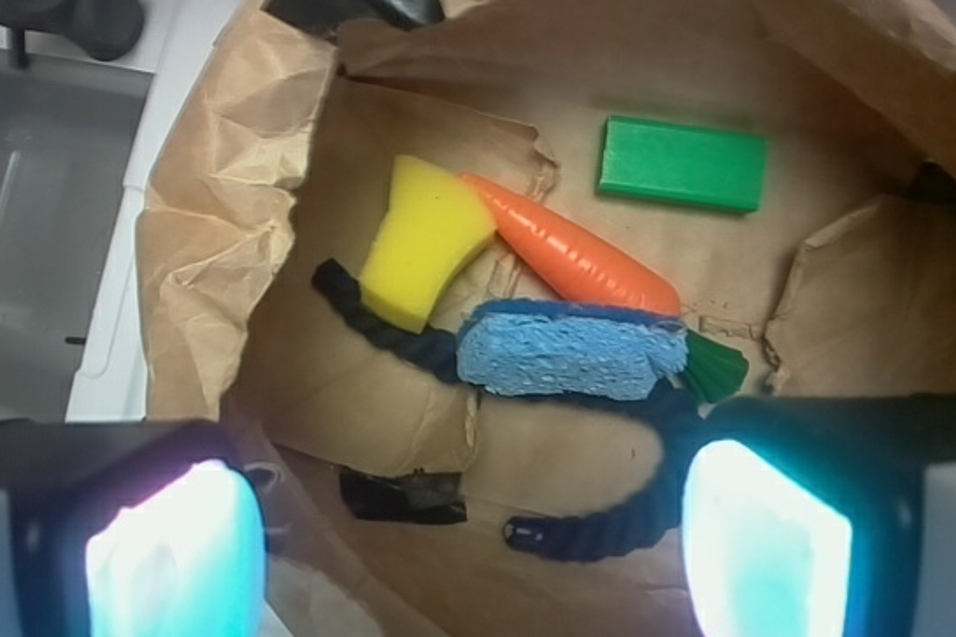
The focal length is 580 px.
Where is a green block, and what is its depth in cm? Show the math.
Location: (681, 164)
Opposite edges: (600, 154), (765, 177)
Span in the image = sqrt((765 - 600)^2 + (177 - 154)^2) = 167 px
Physical span: about 6.3 cm
Distance = focal length * physical span / span in the image = 580 * 6.3 / 167 = 21.9 cm
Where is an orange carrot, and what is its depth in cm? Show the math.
Location: (576, 248)
Opposite edges: (545, 284), (580, 227)
Span in the image = sqrt((580 - 545)^2 + (284 - 227)^2) = 67 px
Physical span: about 2.5 cm
Distance = focal length * physical span / span in the image = 580 * 2.5 / 67 = 21.6 cm
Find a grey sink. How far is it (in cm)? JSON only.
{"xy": [2, 229], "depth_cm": 33.9}
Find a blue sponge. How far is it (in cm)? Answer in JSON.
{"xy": [572, 350], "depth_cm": 18.4}
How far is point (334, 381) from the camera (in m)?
0.235
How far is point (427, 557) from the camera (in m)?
0.217
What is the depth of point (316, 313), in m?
0.239
